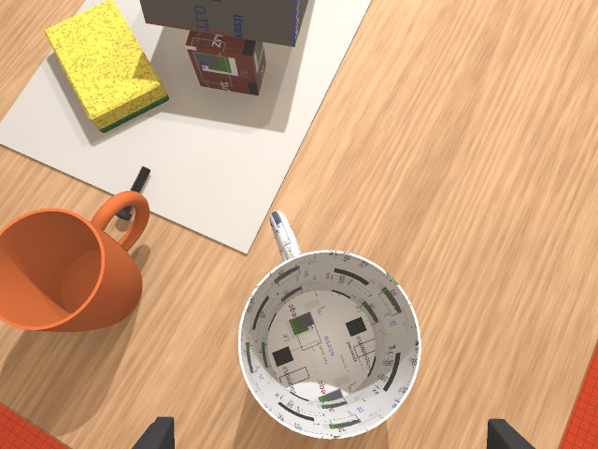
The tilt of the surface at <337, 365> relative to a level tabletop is 0 deg.
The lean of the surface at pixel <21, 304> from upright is 2 deg.
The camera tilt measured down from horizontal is 74 deg.
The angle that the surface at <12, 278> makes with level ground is 88 deg.
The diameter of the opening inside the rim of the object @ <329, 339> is 9.5 cm.
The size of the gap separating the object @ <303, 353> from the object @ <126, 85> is 15.5 cm.
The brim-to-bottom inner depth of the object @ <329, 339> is 10.2 cm.
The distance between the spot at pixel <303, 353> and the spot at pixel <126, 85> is 25.4 cm.
